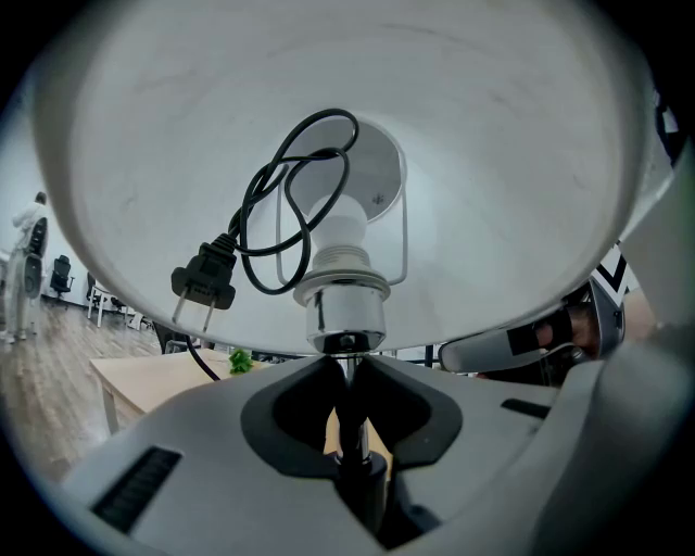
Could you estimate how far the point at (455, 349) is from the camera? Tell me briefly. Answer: Roughly 0.122 meters.
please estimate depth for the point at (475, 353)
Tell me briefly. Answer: Estimated at 0.107 meters.
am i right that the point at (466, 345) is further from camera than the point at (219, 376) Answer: no
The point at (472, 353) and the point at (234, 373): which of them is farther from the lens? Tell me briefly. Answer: Farther: the point at (234, 373)
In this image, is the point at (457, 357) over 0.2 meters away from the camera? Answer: no
